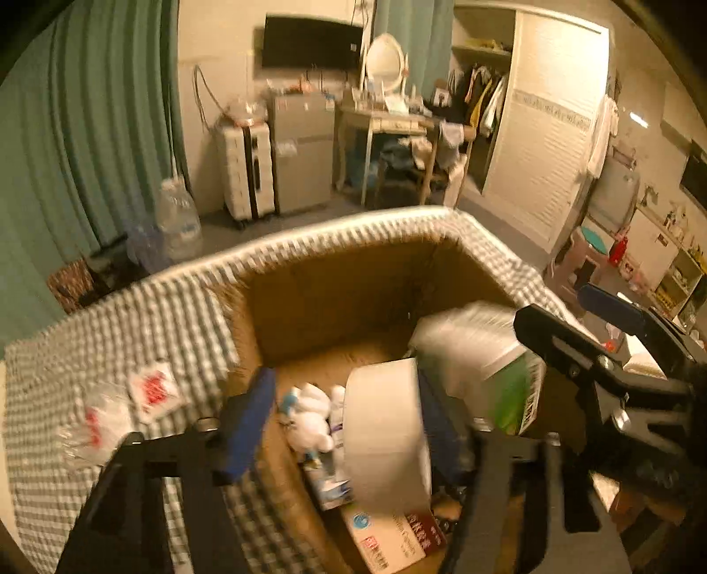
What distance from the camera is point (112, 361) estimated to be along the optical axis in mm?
265

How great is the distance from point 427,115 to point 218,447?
2255 mm

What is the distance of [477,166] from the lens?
2101 millimetres

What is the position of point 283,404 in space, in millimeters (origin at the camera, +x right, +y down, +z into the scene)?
(-56, 98, 246)

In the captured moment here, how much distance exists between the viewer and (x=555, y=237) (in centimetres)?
159.6

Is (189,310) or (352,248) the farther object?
(189,310)

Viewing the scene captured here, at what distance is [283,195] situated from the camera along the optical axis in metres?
1.596

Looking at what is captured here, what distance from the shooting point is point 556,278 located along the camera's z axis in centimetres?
125.4

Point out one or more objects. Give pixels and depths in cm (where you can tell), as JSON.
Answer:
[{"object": "white plush toy", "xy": [309, 420], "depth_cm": 21.9}, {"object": "open cardboard box", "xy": [332, 300], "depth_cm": 26.2}, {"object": "checked cloth", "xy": [133, 317], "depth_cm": 30.6}, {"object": "white tape roll", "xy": [385, 433]}]

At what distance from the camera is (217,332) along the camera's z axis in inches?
12.81

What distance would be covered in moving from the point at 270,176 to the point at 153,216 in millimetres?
755

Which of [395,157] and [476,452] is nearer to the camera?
[476,452]

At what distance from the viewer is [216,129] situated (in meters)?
1.329

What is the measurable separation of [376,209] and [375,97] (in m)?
0.884

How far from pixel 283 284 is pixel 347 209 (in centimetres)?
173.2

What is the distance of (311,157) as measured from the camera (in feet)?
4.975

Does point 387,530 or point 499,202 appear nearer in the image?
point 387,530

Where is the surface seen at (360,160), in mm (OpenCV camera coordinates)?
(135, -1026, 1776)
